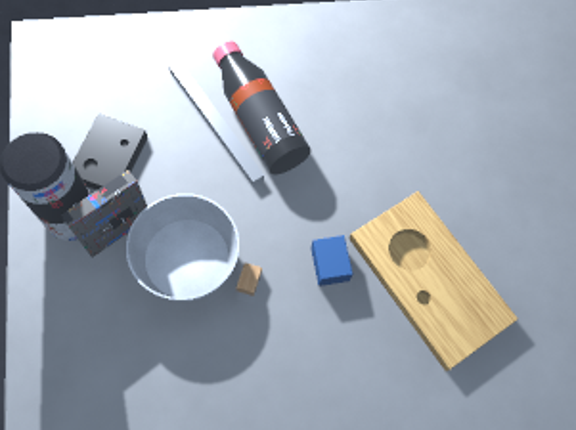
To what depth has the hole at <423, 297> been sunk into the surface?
1 centimeter
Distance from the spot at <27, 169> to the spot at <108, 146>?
14 centimeters
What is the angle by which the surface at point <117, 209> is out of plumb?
0°
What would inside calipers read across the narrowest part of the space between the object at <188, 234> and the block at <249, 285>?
1 centimeter
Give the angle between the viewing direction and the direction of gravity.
21°
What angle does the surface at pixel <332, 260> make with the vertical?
90°
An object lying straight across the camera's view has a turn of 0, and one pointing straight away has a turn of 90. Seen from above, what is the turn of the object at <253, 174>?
55°
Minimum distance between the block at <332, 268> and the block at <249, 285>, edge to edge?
5 centimeters
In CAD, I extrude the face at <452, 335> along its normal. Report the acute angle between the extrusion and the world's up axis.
0°
